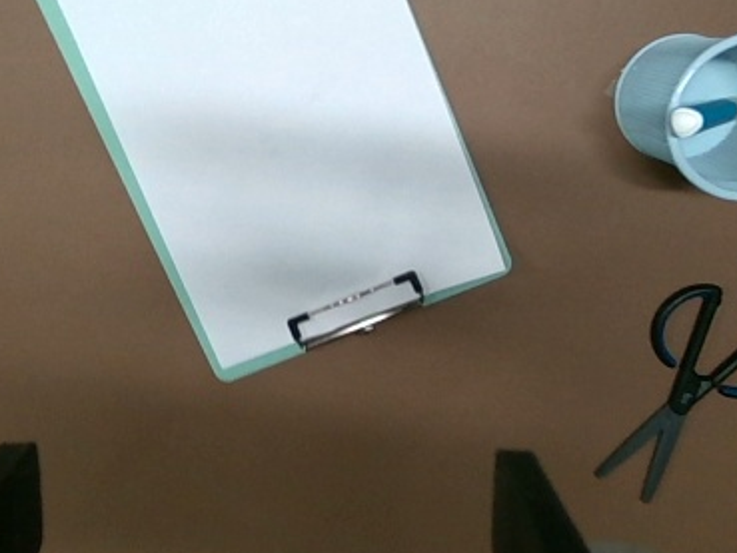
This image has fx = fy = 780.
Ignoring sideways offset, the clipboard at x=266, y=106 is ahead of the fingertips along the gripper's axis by 36 centimetres.
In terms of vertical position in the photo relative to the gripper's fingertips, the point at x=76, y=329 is further up.
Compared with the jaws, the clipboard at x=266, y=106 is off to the left.
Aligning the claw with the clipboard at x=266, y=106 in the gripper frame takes 2 centimetres left and 7 centimetres up.
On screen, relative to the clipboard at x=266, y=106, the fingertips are lower.
